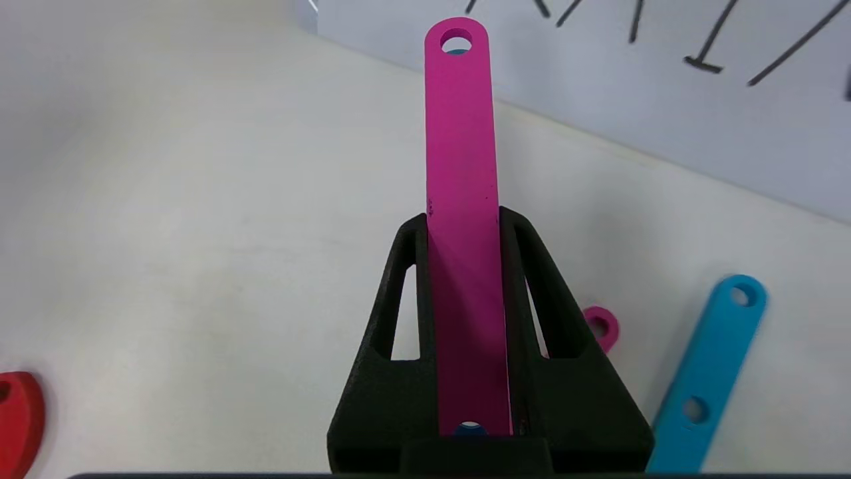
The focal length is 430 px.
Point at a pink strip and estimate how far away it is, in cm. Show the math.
Location: (459, 166)
Edge pixels: (428, 229), (499, 225)
Size in pixels = √((499 − 428)² + (229 − 225)²) = 71 px
True size ≈ 2.0 cm
Distance from the camera = focal length × true size ÷ size in pixels = 430 × 2.0 ÷ 71 = 12.1 cm
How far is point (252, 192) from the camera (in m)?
0.23
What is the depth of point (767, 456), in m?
0.16
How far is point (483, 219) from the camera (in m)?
0.12
